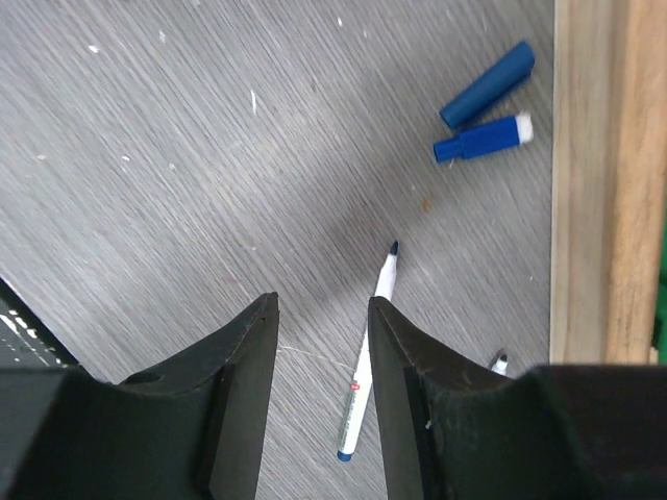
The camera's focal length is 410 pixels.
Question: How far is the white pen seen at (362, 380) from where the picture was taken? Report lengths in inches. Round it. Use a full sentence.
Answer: The distance between the lens and the white pen seen at (362, 380) is 9 inches.

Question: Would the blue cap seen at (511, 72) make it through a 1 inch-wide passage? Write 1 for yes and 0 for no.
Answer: 1

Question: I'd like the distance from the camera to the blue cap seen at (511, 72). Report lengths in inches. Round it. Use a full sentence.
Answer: From the viewpoint of this photo, the blue cap seen at (511, 72) is 6 inches away.

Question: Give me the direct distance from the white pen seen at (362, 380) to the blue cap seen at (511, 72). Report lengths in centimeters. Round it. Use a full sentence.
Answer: The distance from the white pen seen at (362, 380) to the blue cap seen at (511, 72) is 16 centimeters.

